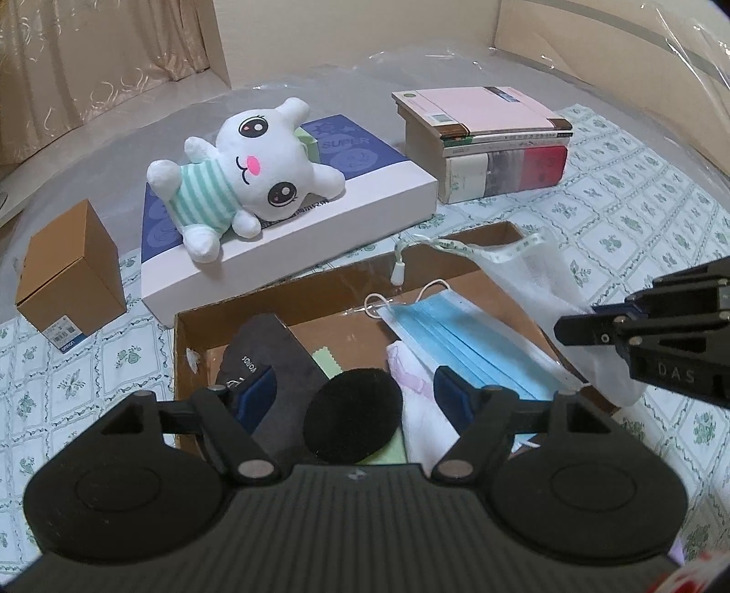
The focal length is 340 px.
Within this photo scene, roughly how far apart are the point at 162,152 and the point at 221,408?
2.531ft

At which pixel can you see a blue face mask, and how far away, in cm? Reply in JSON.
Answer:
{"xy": [461, 338], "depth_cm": 27.8}

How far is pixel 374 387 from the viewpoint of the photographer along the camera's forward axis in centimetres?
25.1

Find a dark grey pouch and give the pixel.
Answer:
(269, 356)

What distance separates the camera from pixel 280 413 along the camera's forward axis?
9.19 inches

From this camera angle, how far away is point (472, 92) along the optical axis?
46.9 cm

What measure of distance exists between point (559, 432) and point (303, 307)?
0.27 meters

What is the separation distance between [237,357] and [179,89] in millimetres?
1415

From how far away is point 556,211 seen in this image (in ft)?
1.38

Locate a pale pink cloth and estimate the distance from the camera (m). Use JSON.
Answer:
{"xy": [418, 388], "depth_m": 0.255}

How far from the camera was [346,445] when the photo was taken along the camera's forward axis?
0.701 feet

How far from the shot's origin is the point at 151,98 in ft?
3.73

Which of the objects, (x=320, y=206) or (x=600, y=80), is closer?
(x=320, y=206)

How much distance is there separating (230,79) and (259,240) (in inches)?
36.58

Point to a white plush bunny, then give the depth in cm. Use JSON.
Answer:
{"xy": [237, 178], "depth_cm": 29.8}

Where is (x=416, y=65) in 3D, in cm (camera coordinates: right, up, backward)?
(19.4, 71.7, -91.4)

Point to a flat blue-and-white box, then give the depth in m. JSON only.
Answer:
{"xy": [320, 219], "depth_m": 0.348}

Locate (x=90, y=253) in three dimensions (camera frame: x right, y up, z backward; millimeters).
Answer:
(-316, 42, -313)

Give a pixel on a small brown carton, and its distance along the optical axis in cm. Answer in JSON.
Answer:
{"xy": [69, 274], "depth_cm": 28.3}

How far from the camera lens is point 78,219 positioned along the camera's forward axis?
0.34 meters

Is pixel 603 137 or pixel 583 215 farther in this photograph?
pixel 603 137

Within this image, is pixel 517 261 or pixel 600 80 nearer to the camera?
pixel 517 261

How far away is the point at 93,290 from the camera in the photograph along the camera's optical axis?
12.38 inches
